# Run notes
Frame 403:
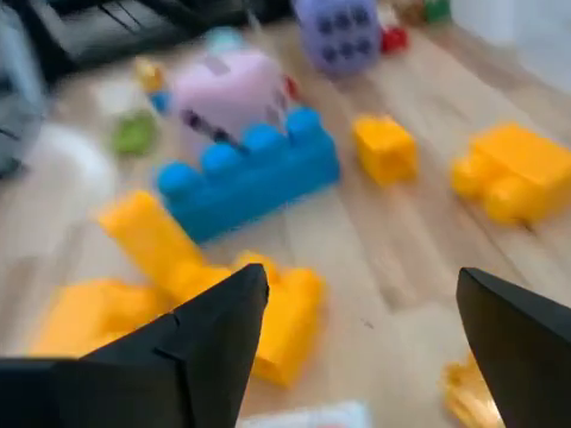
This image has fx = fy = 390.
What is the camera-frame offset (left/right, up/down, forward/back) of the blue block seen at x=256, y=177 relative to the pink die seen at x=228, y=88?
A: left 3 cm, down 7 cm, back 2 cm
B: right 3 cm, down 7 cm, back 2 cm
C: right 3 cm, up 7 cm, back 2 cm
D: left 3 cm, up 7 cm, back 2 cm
B: right 3 cm, down 7 cm, back 2 cm
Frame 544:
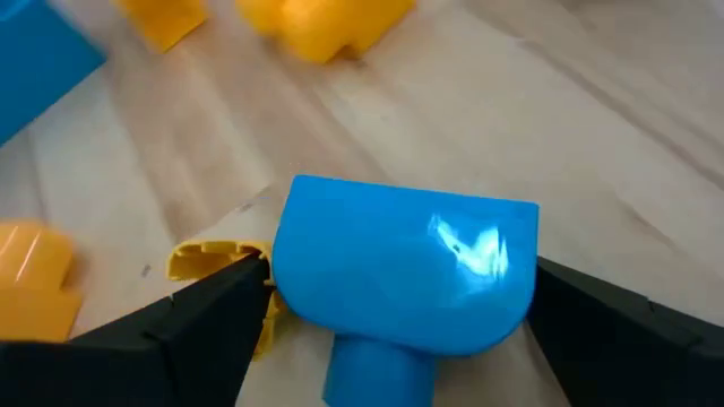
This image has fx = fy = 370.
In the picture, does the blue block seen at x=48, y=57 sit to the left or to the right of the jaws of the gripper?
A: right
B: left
B: left
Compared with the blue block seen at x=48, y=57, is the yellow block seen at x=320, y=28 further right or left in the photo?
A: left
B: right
B: right
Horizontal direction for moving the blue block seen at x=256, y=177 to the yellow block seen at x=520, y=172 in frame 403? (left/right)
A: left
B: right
B: right
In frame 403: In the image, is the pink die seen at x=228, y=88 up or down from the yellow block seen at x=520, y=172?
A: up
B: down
A: up
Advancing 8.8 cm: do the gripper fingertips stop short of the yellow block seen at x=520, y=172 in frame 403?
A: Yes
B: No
A: Yes
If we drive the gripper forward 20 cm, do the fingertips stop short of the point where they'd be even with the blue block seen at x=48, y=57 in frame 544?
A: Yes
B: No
B: No
